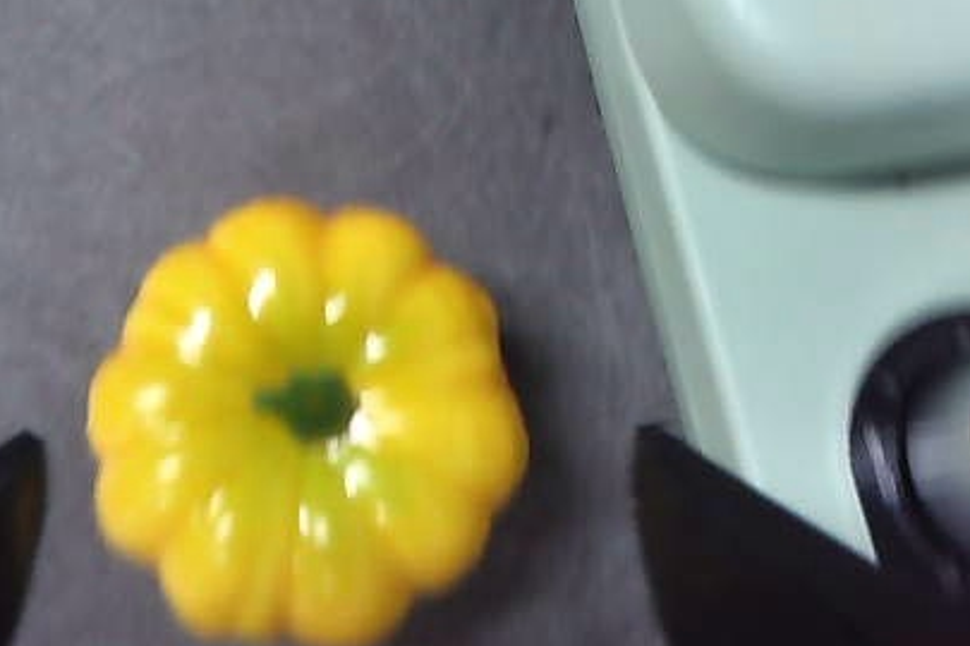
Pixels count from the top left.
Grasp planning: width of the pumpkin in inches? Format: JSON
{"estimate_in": 2.9}
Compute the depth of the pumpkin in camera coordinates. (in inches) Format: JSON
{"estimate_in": 7.4}
